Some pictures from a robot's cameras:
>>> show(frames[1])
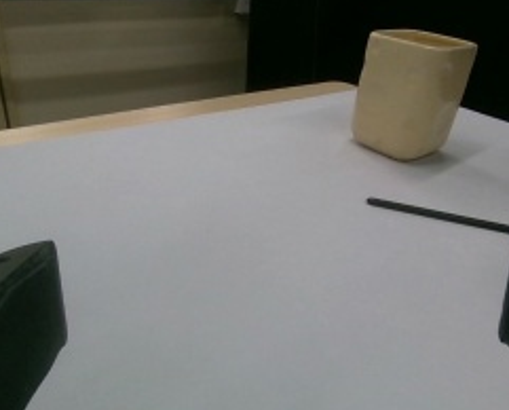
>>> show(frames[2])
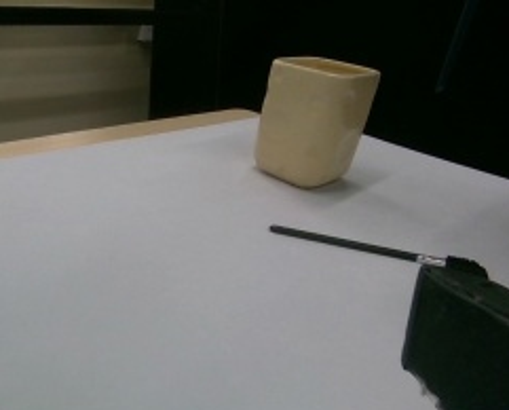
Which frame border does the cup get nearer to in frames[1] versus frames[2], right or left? right
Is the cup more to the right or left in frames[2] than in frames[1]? left
